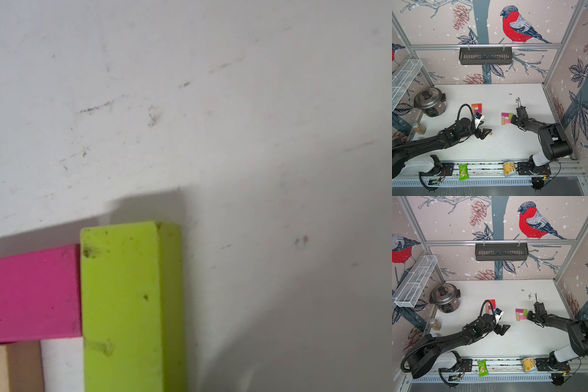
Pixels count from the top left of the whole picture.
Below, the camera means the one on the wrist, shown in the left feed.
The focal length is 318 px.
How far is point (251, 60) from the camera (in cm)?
10.1
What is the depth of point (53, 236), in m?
0.126
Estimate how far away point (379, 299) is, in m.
0.087
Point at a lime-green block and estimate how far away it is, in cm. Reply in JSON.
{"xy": [130, 330], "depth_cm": 9.6}
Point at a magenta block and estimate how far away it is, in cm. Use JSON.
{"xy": [19, 295], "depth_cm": 11.2}
